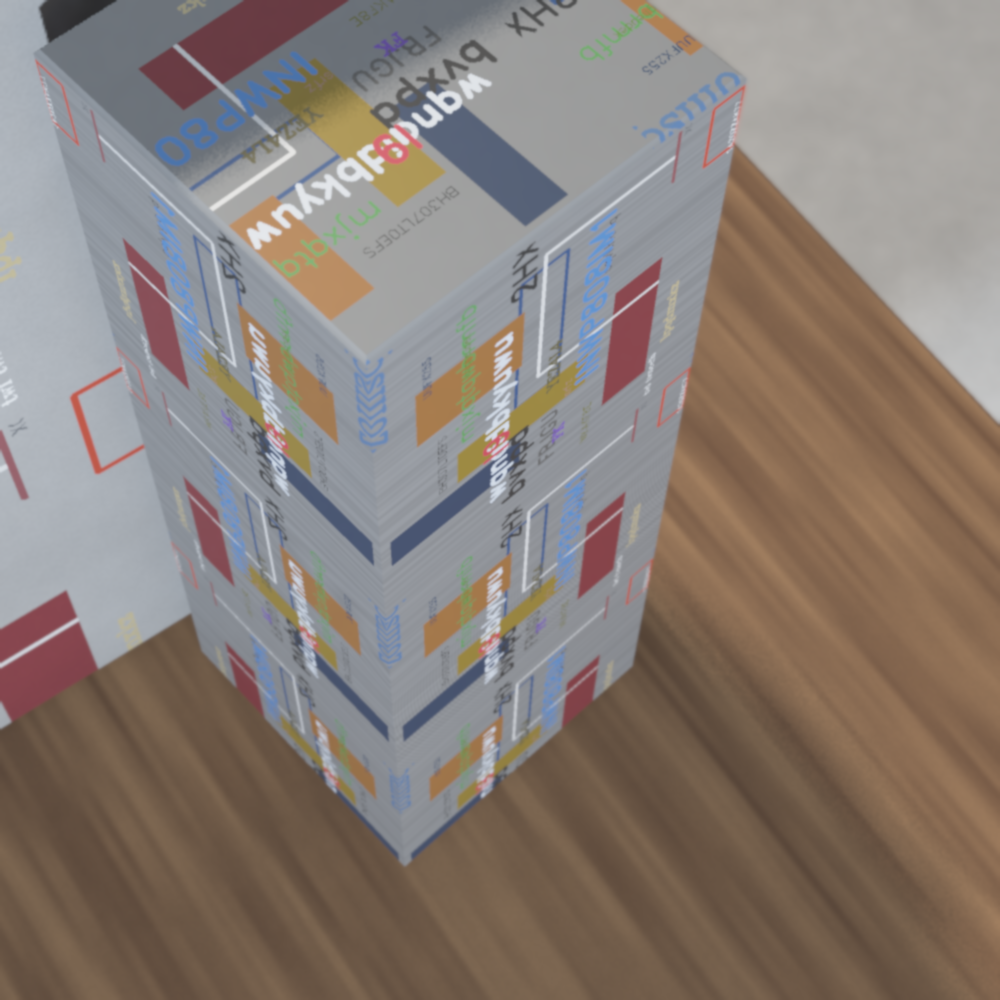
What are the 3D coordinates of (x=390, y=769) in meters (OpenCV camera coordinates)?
(-0.022, 0.053, 0.379)

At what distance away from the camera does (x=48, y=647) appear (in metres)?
0.426

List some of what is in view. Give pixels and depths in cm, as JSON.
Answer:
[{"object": "box", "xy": [403, 349], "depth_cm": 25.2}]

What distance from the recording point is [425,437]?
0.907 ft

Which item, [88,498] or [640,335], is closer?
[640,335]

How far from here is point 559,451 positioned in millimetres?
320

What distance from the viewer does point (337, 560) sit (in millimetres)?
315

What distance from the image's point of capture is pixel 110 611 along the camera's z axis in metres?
0.431

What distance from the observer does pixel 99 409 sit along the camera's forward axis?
1.208 feet

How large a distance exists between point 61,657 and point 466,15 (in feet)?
0.695

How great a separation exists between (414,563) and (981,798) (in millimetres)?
190

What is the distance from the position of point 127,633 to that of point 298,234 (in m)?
0.208

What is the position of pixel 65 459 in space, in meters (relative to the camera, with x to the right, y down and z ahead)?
(-0.085, -0.008, 0.374)

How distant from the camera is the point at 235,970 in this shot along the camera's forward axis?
416 millimetres

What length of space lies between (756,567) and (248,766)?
5.16 inches

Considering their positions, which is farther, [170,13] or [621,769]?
[621,769]

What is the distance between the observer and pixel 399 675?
33.8 centimetres

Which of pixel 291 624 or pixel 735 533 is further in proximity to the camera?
pixel 735 533
